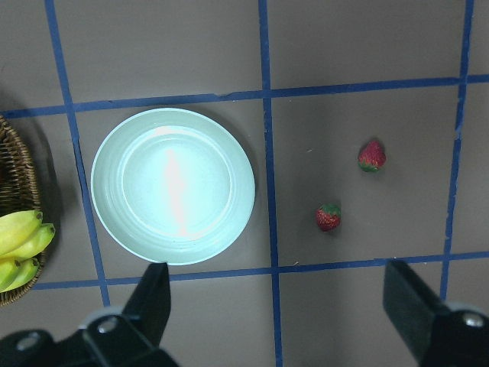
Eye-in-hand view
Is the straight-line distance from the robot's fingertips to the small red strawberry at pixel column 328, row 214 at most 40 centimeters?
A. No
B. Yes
B. Yes
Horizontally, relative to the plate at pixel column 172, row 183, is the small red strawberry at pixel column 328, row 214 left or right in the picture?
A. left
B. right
B. right
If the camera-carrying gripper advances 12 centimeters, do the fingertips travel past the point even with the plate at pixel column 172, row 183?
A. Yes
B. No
B. No
